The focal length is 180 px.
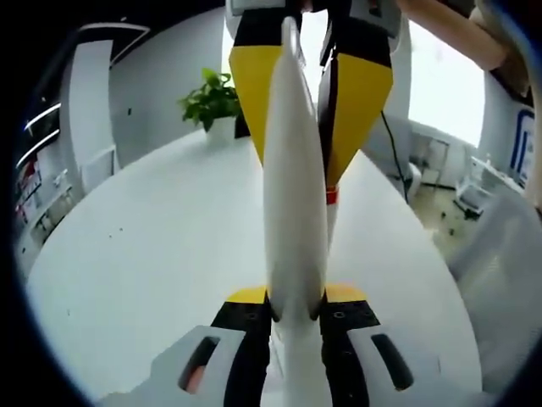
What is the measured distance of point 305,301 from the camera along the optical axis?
7.0 cm

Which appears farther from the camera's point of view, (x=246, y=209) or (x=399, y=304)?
(x=246, y=209)

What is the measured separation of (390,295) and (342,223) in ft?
0.474

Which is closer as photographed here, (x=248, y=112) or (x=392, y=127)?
(x=248, y=112)

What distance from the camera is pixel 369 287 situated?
183 millimetres

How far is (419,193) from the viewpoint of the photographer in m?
2.003

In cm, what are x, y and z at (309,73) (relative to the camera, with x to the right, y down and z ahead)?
(24.8, -159.1, 166.6)

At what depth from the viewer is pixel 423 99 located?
158.7cm

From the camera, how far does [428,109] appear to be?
1651 millimetres

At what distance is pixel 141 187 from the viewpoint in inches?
16.56

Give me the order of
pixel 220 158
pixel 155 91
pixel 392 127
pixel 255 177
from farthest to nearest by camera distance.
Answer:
pixel 155 91, pixel 392 127, pixel 220 158, pixel 255 177

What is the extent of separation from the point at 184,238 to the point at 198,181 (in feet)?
0.756

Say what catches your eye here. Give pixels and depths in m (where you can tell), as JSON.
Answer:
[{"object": "red band", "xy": [332, 196]}, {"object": "potted plant", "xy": [212, 100], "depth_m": 0.617}, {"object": "long white tube", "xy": [294, 186], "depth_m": 0.053}]

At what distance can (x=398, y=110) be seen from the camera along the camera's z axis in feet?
5.714

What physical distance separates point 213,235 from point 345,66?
27.2 cm

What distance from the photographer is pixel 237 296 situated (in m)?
0.087

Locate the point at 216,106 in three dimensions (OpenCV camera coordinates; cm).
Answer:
(-29.3, -41.6, 60.3)

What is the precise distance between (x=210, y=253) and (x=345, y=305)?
20.7 cm
